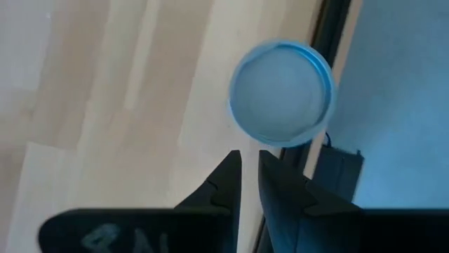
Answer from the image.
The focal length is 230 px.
Would the tool's pointing direction hit within 2 inches of the black frame rail at [330, 42]?
Answer:
No.
How far is it, along the gripper's heading, from the fingertips to the black frame rail at [330, 42]? (Unit: inches) A rough figure will do.
Answer:
5 inches.
How close are the fingertips to the single can at [281, 93], distance-wise? (Unit: inches) A rough figure will do.
Answer:
2 inches.
